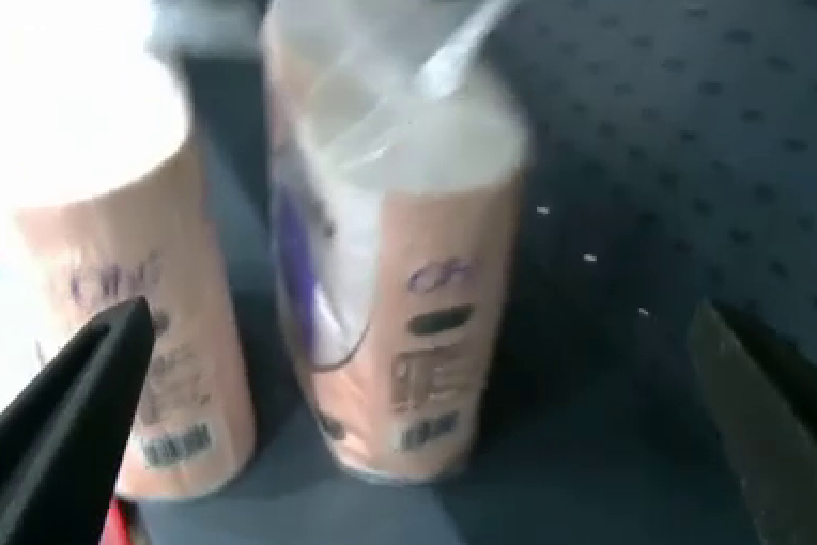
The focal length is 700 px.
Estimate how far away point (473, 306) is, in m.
0.284
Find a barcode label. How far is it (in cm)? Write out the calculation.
Location: (174, 449)
Edges: (144, 457), (210, 437)
Span in the image = √((210 − 144)² + (457 − 437)²) = 69 px
Actual span ≈ 3.0 cm
Depth = focal length × actual span / span in the image = 700 × 3.0 / 69 = 30.4 cm
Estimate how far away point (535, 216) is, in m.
0.463
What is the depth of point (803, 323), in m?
0.334
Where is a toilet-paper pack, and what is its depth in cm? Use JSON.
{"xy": [396, 161], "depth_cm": 24.0}
